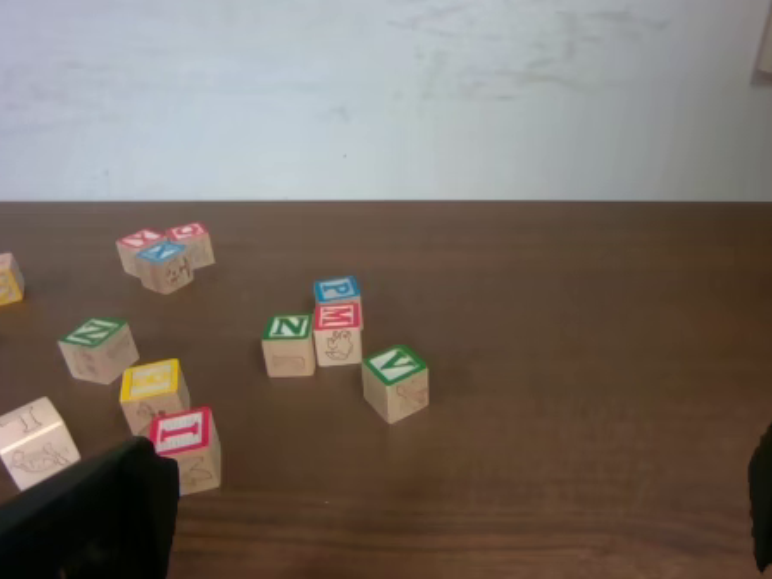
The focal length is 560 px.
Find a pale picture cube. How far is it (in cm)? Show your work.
Location: (100, 354)
Edge pixels: (88, 321), (113, 382)
Size in the image = √((113 − 88)² + (382 − 321)²) = 66 px
True size ≈ 4.4 cm
Depth = focal length × true size / size in the image = 560 × 4.4 / 66 = 37.3 cm
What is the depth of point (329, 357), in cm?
37.8
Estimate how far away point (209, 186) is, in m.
0.620
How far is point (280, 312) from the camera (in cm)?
43.9
